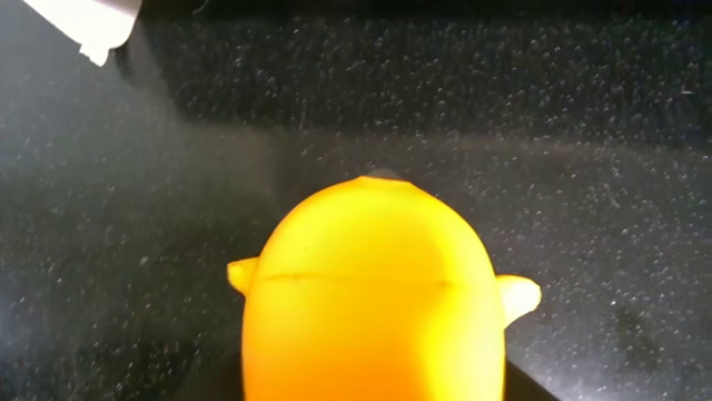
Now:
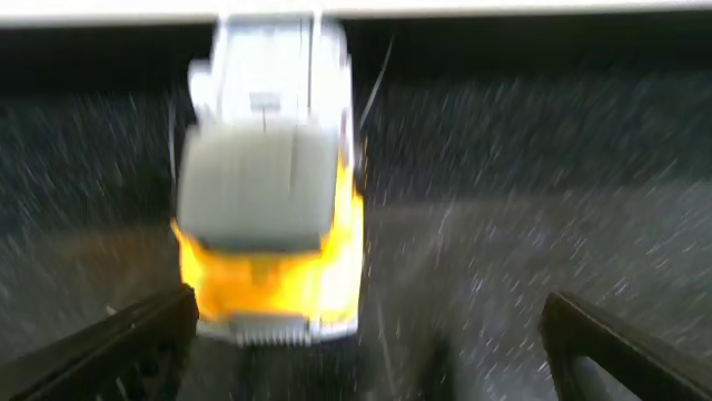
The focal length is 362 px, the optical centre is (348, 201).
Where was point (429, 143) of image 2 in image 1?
out of view
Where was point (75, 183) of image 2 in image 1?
[637, 82]
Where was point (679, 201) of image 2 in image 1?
out of view
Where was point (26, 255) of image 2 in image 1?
[618, 138]
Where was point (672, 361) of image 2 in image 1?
on the gripper
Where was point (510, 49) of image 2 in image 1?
out of view
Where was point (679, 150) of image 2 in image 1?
out of view
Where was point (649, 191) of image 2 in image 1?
out of view
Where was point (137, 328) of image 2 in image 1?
on the gripper
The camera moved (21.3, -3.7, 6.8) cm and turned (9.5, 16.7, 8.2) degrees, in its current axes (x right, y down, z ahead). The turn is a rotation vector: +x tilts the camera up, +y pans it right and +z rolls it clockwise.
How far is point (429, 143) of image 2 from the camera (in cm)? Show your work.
Match in image 1: out of view, so can't triangulate
Depth ≈ 18.8 cm
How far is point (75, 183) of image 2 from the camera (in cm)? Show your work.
Match in image 1: (637, 82)
Lens distortion: small
With the camera's turn undone = (637, 82) rotated by (-9.5, -16.7, -8.2) degrees = (475, 133)
Disparity in x = 475 - 75 = 400 px
Pixels from centre = 475 - 348 = 127 px
Depth = (focal length · move right - pixels from centre · move ahead) / disparity = (362 · 21.3 - 127 · 6.8) / 400 = (7710.6 - 863.6) / 400 = 6847 / 400 = 17.1 cm
